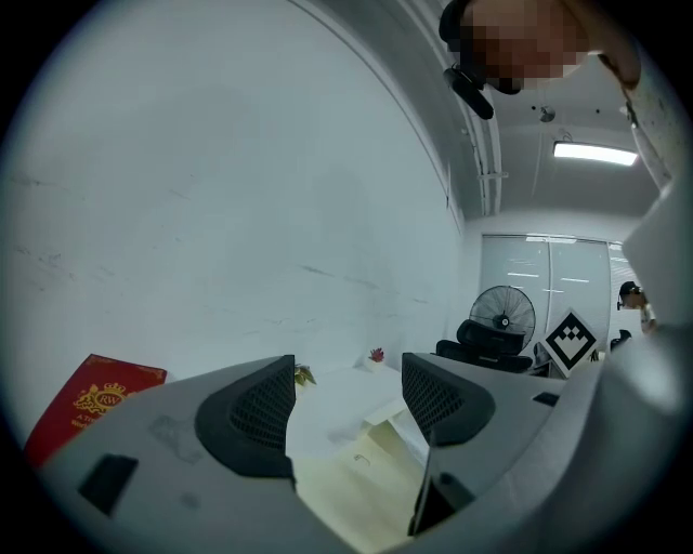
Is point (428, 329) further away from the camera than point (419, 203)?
yes
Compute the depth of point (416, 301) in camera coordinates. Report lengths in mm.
908
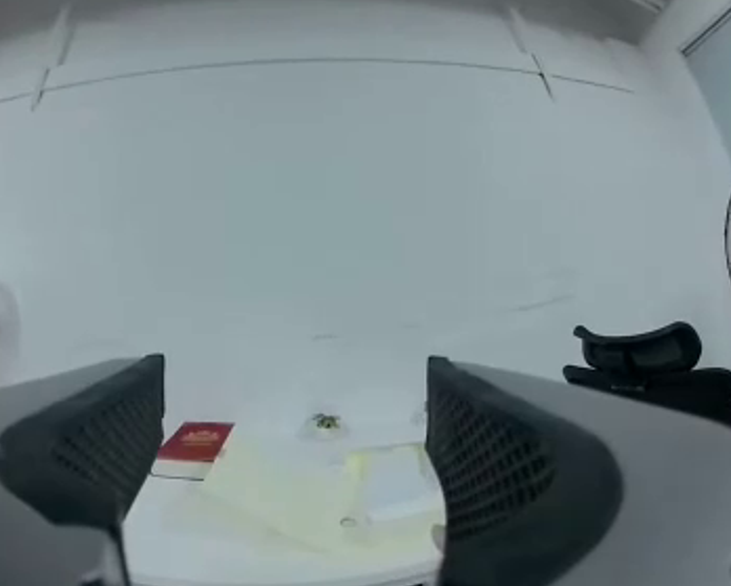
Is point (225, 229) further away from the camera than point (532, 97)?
no
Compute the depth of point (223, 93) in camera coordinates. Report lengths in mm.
943
